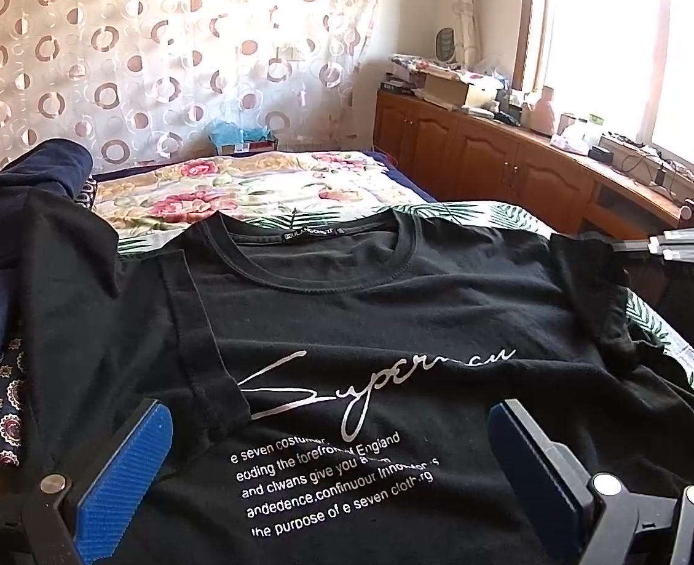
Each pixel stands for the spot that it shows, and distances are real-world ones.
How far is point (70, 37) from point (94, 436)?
2.044 m

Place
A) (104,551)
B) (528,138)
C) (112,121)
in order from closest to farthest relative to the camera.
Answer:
(104,551)
(528,138)
(112,121)

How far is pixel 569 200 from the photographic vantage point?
4.051 ft

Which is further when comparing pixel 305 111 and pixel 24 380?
pixel 305 111

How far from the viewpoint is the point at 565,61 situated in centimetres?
143.2

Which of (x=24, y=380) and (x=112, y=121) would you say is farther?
(x=112, y=121)

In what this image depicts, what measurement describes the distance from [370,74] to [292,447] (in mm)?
2216

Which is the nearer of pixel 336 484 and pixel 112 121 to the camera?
pixel 336 484

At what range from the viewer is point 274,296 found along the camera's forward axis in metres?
0.270

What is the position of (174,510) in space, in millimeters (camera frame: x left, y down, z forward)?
(76, 101, 135)

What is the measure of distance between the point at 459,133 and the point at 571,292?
1544 millimetres

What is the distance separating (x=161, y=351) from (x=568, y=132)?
1603 mm

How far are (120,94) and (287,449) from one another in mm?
1990

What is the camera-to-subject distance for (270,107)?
6.129 ft

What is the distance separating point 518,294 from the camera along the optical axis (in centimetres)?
30.1

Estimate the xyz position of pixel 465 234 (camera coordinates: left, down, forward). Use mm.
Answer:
(-119, -48, 368)

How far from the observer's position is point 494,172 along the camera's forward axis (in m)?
1.508

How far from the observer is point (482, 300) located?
11.30 inches

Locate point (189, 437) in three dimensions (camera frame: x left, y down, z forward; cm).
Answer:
(7.7, 7.6, 16.6)

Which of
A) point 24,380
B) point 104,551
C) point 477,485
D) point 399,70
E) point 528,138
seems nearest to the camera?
point 104,551

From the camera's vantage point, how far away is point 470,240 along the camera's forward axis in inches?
14.50

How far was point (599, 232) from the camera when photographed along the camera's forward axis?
45.45 inches

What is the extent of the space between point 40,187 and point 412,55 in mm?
2292
